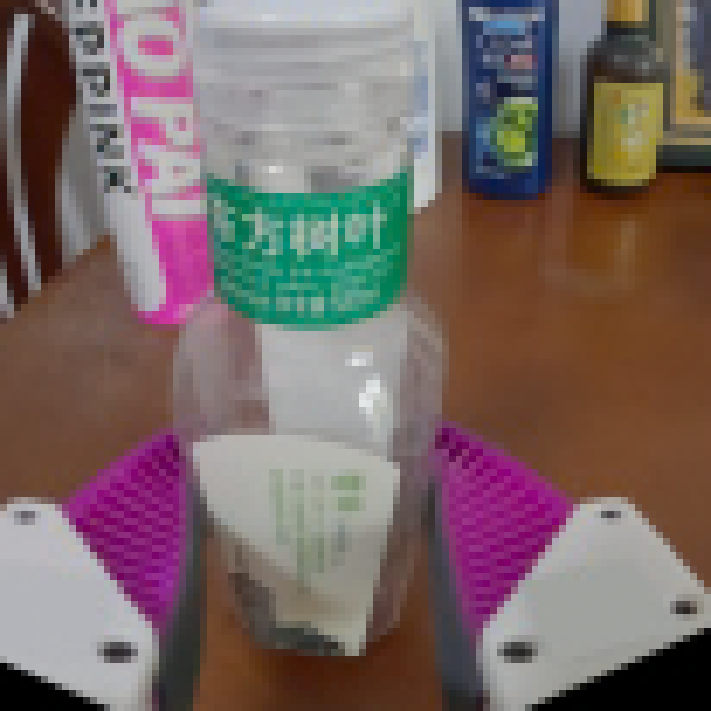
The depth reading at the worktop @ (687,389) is 29 cm.
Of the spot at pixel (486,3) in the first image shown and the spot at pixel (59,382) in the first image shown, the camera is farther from the spot at pixel (486,3) in the first image shown.
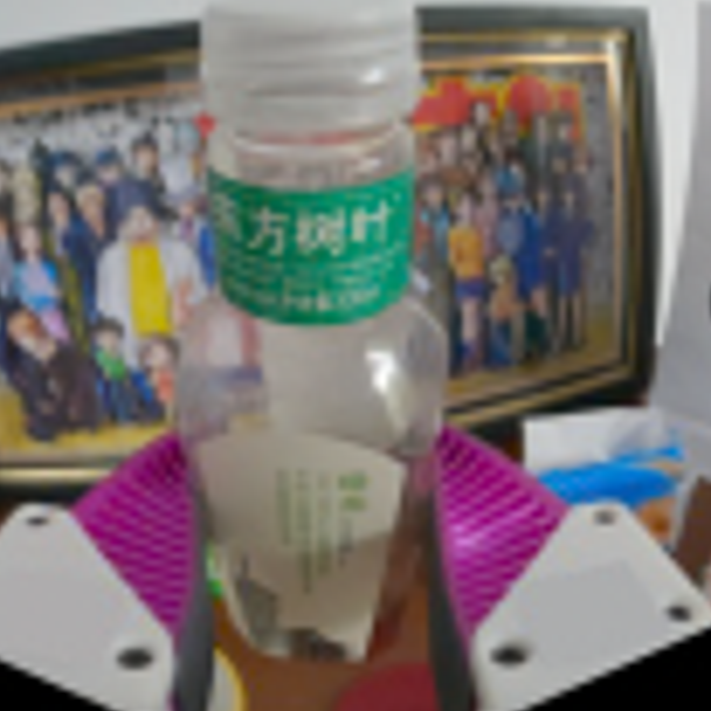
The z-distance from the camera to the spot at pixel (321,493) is 11 cm.
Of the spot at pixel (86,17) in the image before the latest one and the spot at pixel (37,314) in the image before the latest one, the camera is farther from the spot at pixel (37,314) in the image before the latest one.
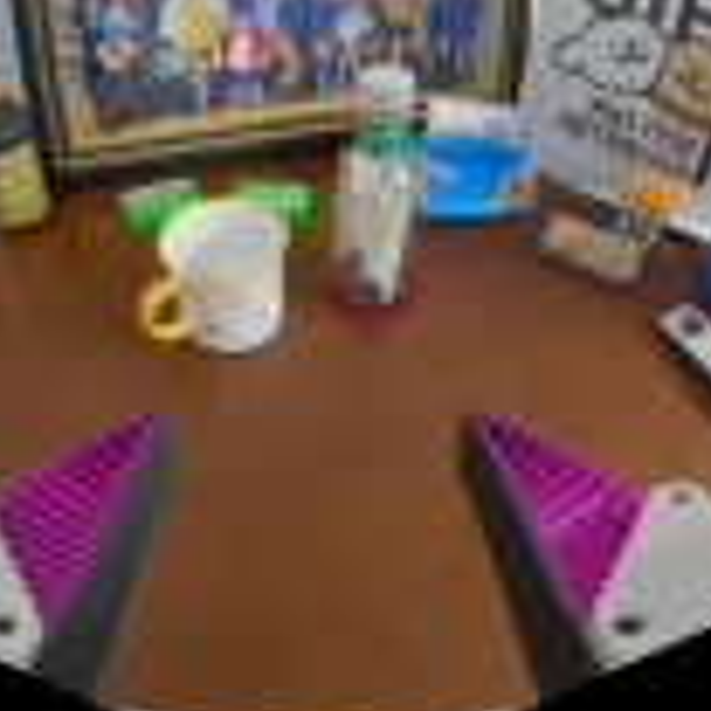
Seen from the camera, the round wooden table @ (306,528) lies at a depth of 39 cm.
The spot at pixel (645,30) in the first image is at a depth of 39 cm.
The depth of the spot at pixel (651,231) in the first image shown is 42 cm.
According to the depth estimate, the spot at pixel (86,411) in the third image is 43 cm from the camera.
